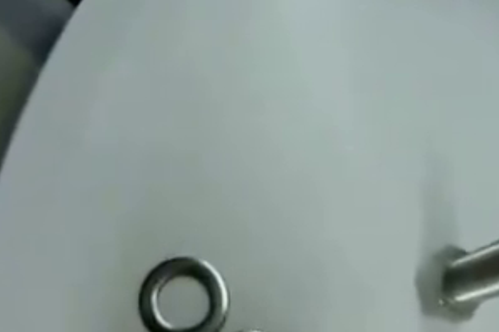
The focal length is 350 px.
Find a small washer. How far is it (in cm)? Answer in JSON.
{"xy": [182, 266], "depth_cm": 13.7}
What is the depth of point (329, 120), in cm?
16.1
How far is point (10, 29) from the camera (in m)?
0.171
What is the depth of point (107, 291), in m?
0.134
